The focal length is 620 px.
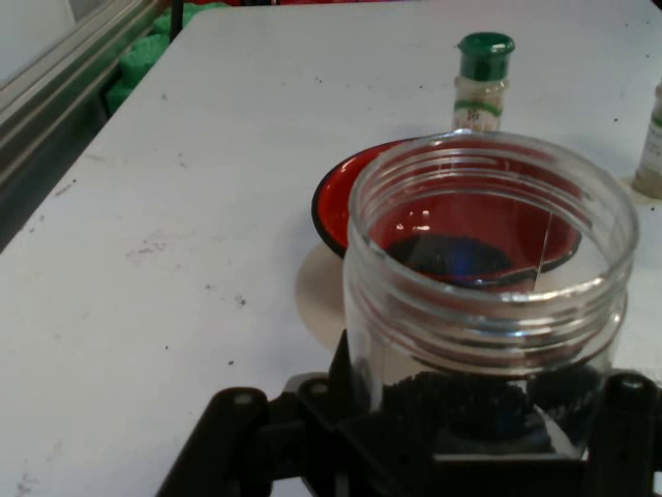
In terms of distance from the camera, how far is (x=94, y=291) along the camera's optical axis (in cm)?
41.2

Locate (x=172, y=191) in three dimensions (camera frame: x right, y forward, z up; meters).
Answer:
(-0.128, 0.508, 0.047)

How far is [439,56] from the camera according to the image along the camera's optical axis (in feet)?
2.29

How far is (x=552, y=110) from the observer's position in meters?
0.57

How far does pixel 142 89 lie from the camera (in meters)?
0.68

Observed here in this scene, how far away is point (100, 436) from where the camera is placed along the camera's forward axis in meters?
0.32

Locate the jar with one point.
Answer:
(492, 290)

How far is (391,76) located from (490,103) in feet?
0.77

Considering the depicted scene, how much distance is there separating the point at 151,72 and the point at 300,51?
173 mm

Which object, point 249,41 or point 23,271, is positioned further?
point 249,41

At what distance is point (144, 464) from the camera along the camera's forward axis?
305 millimetres

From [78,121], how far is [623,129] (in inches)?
26.68

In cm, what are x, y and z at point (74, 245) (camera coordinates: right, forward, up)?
(-18.5, 45.5, 0.2)

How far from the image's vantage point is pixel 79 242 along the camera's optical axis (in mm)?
458

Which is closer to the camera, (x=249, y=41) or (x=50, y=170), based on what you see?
(x=249, y=41)

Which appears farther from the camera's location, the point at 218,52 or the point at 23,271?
the point at 218,52

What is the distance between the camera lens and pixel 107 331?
381mm

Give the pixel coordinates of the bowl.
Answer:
(341, 202)

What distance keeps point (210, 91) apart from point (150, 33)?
451 millimetres
